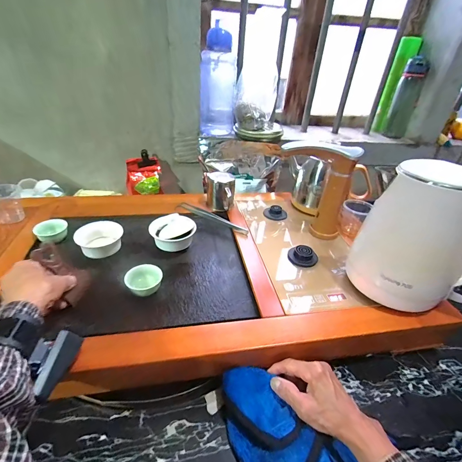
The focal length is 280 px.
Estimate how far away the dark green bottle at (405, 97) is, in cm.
94.5
